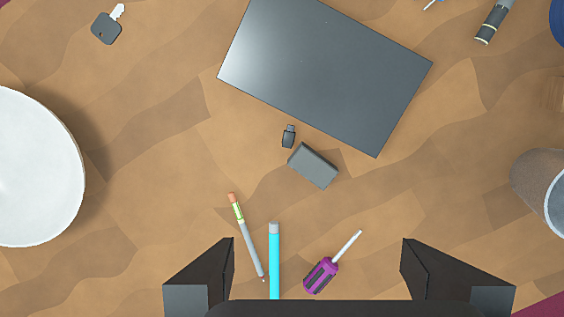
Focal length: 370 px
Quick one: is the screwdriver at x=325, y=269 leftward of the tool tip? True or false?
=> False
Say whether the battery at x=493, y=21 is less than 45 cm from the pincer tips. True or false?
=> True
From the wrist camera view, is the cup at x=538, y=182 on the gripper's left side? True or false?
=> False
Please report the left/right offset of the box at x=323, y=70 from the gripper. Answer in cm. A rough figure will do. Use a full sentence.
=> Relative to the jaws, the side-to-side position of the box at x=323, y=70 is 3 cm right.
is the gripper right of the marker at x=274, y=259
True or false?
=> True
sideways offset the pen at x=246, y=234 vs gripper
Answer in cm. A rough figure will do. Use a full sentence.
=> Laterally, the pen at x=246, y=234 lies away from the gripper tips by 5 cm left.
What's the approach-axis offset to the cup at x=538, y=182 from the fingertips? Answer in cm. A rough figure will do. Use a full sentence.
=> Along the tool axis, the cup at x=538, y=182 sits beyond the tool tip by 20 cm.
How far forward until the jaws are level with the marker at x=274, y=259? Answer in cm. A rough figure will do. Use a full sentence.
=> The forward distance from the fingertips along the tool axis to the marker at x=274, y=259 is 26 cm.
